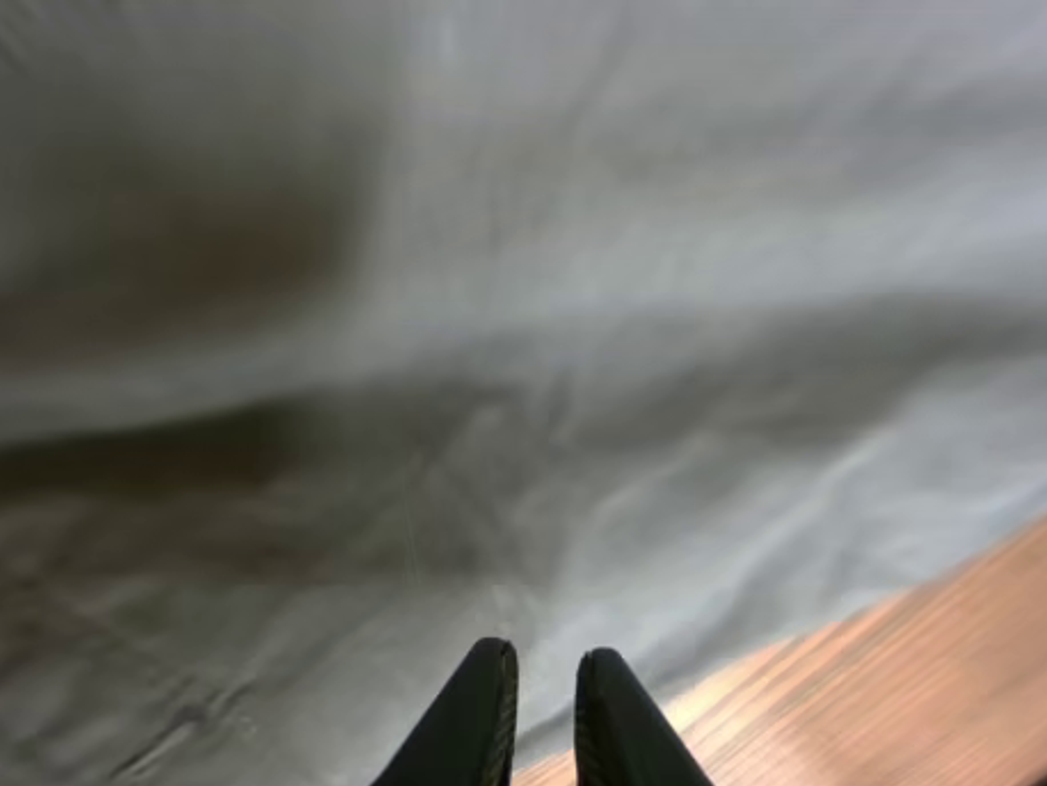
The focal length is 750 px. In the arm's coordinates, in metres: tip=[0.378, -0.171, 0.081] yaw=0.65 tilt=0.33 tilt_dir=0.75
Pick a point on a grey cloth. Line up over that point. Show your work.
Grey cloth: at (398, 330)
Spot straight below the gripper: (427, 408)
Error right in the image ≈ -0.005 m
Error up in the image ≈ 0.020 m
Image right, in the arm's axes = (cos(yaw), sin(yaw)) = (cos(0.65), sin(0.65)) = (0.796, 0.605)
Image up, in the arm's axes = (-sin(yaw), cos(yaw)) = (-0.605, 0.796)
Move = error right · image right + error up · image up = -0.005 · (0.796, 0.605) + 0.020 · (-0.605, 0.796) = (-0.016, 0.013) m
Goal = tip + move = (0.378, -0.171) + (-0.016, 0.013) = (0.362, -0.158) m
Length of the move = √((-0.016)² + 0.013²) = 0.021 m
Lined up to begin with (within 0.02 m)? 0.021 ≥ 0.02, so no
